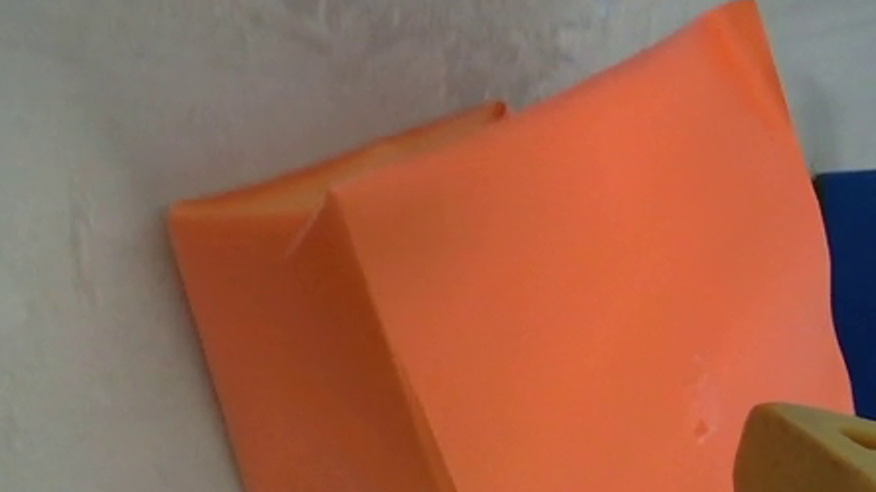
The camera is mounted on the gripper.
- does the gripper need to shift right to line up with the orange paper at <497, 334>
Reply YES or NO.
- YES.
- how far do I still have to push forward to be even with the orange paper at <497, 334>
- About 2.5 cm.
